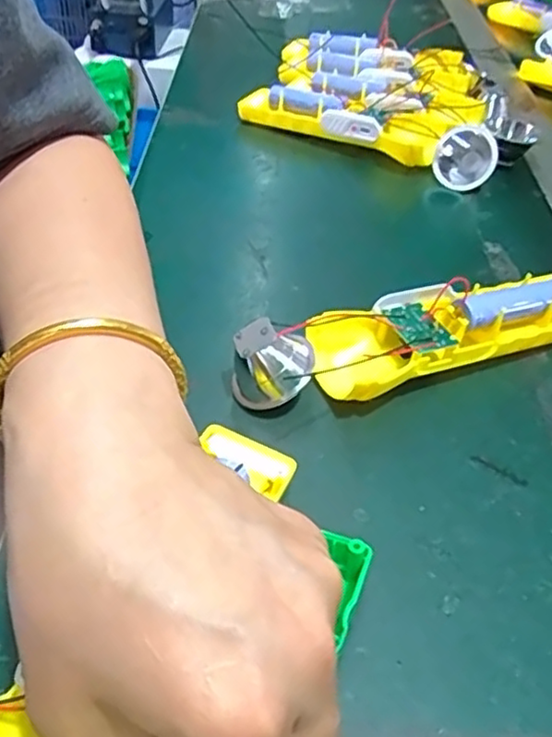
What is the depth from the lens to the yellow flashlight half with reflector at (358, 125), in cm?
51.6
